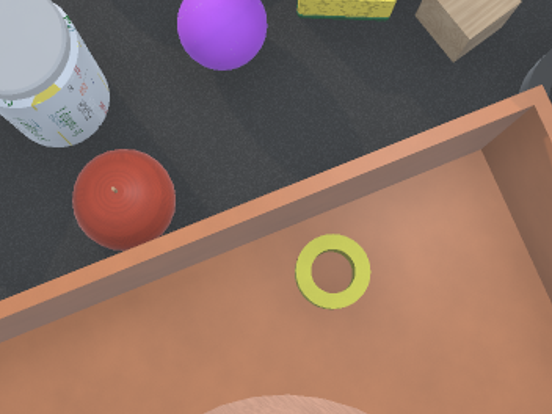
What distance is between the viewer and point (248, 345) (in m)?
0.57

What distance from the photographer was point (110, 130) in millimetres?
599

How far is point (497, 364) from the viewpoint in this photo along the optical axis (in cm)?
57.4

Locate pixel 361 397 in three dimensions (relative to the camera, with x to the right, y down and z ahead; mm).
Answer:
(62, 139, 568)

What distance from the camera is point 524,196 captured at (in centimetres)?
55.4

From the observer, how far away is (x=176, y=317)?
0.57m

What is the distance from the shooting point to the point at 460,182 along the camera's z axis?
59.5 centimetres

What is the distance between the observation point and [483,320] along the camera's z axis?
1.898 ft

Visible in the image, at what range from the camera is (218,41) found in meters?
0.55

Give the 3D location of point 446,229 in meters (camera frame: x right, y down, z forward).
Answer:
(0.128, 0.017, 0.589)

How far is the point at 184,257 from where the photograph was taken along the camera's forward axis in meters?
0.52

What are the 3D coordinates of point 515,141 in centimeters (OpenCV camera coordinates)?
(16.2, -4.4, 53.3)
